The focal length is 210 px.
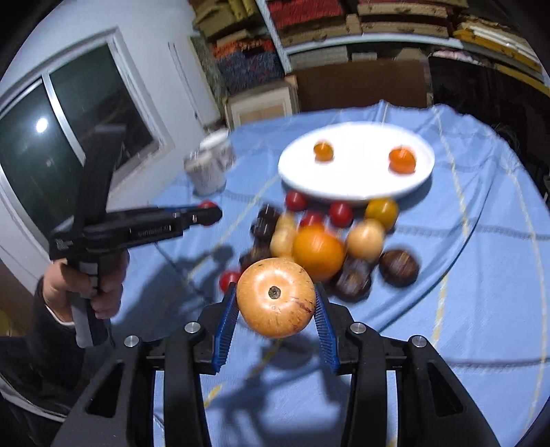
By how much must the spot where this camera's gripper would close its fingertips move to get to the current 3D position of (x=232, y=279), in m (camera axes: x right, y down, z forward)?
(-0.046, 0.010, 0.085)

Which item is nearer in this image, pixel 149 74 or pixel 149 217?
pixel 149 217

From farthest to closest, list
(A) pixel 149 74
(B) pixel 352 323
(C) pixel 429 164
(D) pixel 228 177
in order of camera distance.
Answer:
(A) pixel 149 74 > (D) pixel 228 177 > (C) pixel 429 164 > (B) pixel 352 323

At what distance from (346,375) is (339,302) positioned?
0.232 ft

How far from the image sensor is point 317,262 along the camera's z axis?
6.50 inches

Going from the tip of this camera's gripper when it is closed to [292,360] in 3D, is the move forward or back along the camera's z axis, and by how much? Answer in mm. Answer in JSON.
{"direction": "forward", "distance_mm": 30}

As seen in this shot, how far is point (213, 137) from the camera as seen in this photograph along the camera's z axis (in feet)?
1.45

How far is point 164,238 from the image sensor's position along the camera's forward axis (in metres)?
0.15

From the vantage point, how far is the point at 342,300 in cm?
18.4

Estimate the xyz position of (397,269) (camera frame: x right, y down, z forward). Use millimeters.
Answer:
(109, 32, 167)

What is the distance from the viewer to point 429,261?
0.17 meters

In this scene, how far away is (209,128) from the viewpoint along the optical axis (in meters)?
1.47

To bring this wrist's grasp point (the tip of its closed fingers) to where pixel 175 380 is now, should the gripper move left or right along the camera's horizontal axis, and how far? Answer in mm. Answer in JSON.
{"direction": "left", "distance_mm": 31}

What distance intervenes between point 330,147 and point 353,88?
1052mm

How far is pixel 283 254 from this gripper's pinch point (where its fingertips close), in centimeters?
8.6

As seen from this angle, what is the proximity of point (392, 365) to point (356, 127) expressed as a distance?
0.43 m

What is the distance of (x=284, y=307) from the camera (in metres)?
0.10

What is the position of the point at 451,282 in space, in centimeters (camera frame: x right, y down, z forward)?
(17.1, 4.7, 15.1)

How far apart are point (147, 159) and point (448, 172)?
1.55 metres

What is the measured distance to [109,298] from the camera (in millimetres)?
143

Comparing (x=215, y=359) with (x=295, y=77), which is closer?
(x=215, y=359)

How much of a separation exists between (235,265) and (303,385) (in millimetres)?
163

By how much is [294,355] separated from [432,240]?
18.8 centimetres

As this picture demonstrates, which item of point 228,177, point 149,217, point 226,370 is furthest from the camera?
point 228,177

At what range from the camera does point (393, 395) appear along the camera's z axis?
10.4 cm

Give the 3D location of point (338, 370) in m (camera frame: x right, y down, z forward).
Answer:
(0.022, 0.048, 0.061)

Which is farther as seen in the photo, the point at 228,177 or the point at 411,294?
the point at 228,177
